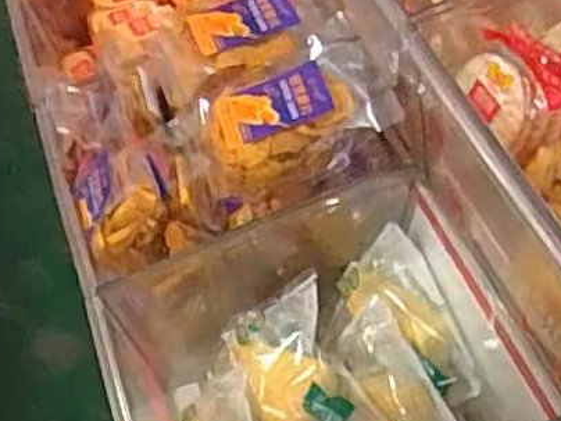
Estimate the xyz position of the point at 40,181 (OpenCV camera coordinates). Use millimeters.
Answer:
(-534, -65, 1916)

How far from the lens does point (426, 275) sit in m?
0.73

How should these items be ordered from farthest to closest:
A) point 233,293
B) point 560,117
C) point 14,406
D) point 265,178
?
1. point 14,406
2. point 233,293
3. point 265,178
4. point 560,117

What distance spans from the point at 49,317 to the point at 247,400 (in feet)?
3.81

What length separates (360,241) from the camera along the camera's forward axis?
2.571 feet

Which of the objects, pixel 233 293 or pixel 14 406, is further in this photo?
pixel 14 406

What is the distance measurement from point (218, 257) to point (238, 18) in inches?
8.03

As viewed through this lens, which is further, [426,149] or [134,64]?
[134,64]

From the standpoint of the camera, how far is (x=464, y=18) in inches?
23.44

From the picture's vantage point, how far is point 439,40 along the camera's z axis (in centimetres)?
60.0

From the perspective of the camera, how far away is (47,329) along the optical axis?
1.73 meters

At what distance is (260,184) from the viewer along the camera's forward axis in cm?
70.0

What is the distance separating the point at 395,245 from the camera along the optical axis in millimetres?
736

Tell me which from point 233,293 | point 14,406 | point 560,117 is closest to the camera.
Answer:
point 560,117

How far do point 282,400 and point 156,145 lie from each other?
243mm

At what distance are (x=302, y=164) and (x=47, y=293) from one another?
1.22m

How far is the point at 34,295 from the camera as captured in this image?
70.48 inches

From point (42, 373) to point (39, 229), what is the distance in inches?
11.81

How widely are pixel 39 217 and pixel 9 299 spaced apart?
0.603 feet

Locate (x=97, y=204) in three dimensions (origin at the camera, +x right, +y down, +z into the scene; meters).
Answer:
(-0.153, -0.005, 0.724)

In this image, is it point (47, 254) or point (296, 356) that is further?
point (47, 254)

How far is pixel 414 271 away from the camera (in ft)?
2.40

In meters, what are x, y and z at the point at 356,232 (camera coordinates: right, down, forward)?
(0.068, 0.020, 0.780)
